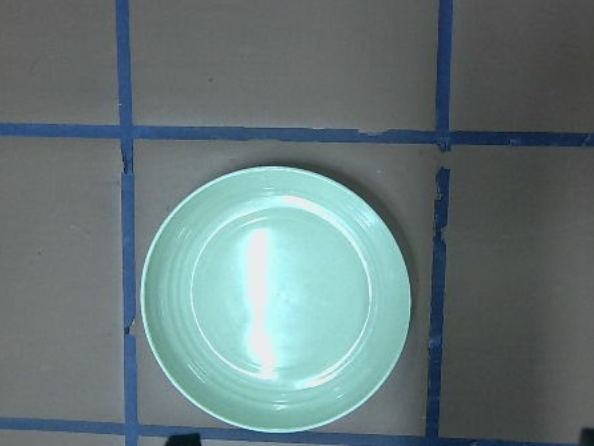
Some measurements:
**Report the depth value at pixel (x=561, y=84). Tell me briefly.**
Somewhere near 44 centimetres.

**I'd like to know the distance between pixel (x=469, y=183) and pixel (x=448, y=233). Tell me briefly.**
roughly 4 centimetres

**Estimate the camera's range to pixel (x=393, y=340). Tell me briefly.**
About 47 centimetres from the camera.

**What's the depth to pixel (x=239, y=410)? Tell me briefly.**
The camera is 49 centimetres from pixel (x=239, y=410).

